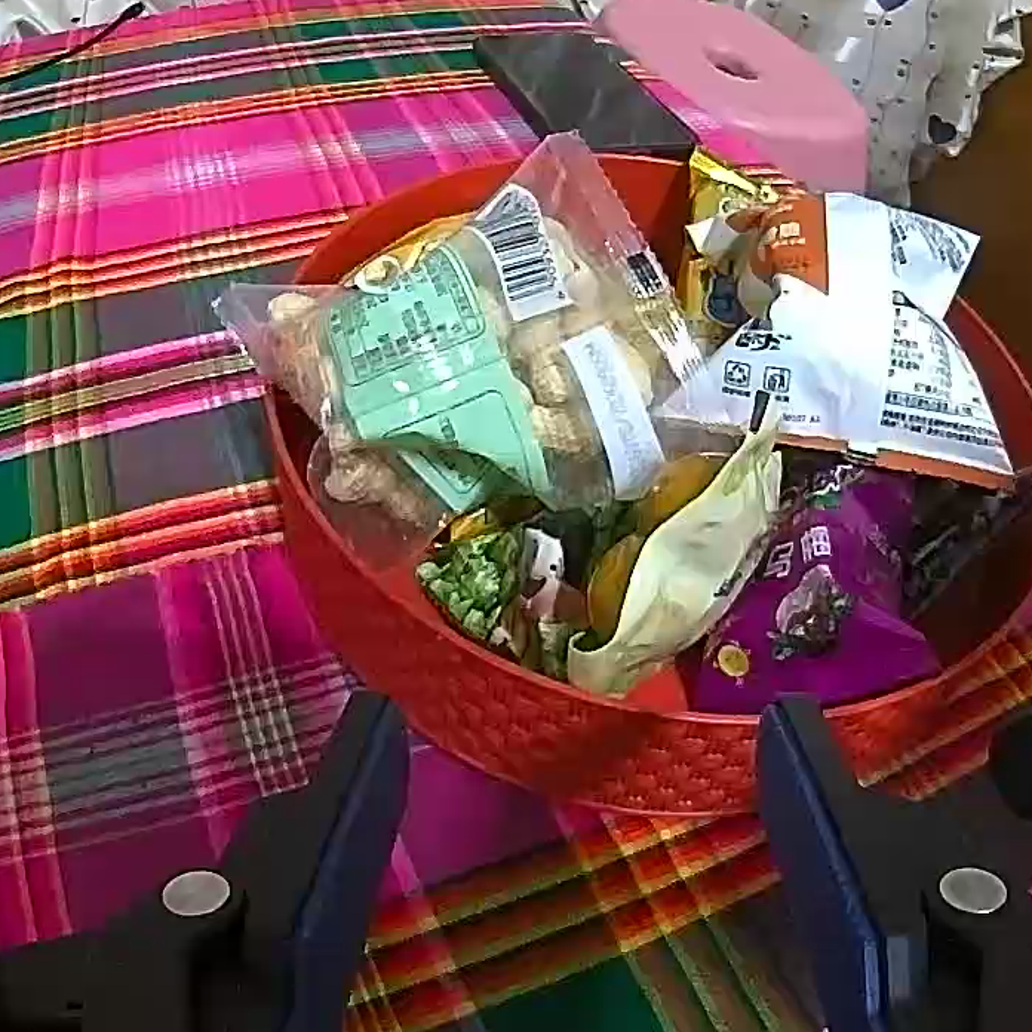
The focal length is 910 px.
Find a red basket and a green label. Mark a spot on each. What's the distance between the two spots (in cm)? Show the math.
Red basket: pixel (518, 724), depth: about 17.6 cm
Green label: pixel (418, 356), depth: about 17.2 cm
Gap across the image: about 7.4 cm
Depth gap = 17.6 - 17.2 = 0.4 cm
Straight-line distance = sqrt(gap across the image^2 + depth gap^2) = sqrt(7.4^2 + 0.4^2) = 7.4 cm
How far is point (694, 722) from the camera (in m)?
0.162
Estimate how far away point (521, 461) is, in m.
0.182
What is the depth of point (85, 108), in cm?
41.7
